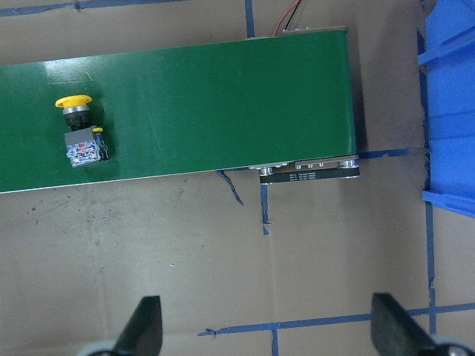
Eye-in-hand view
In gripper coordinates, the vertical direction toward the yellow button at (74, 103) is up.
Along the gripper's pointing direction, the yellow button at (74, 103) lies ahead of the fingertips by 0.25 metres.
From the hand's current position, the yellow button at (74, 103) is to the left.
